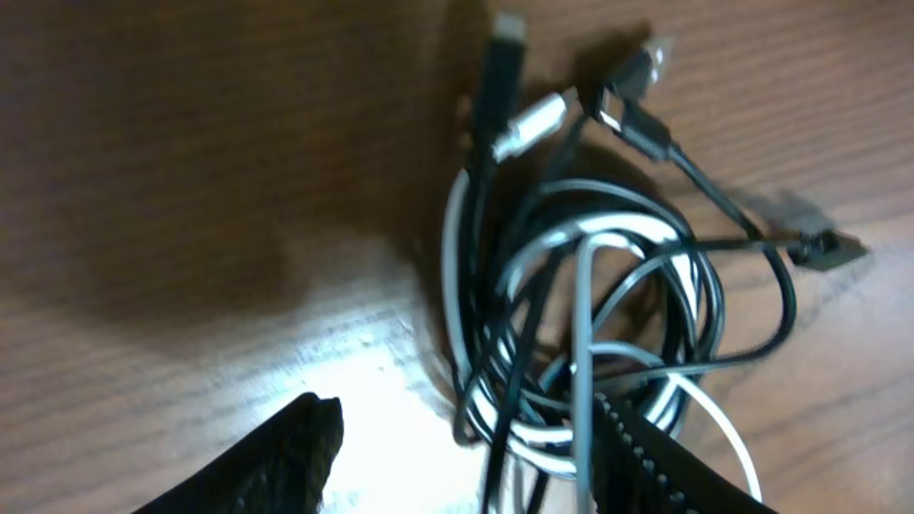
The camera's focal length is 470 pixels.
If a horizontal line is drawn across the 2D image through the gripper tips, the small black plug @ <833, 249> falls above it.
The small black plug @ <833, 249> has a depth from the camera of 16.0 centimeters.
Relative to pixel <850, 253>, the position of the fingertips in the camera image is lower.
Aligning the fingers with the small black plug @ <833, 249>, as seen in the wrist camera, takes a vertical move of 0.4 centimeters up.
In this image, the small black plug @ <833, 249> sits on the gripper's right.
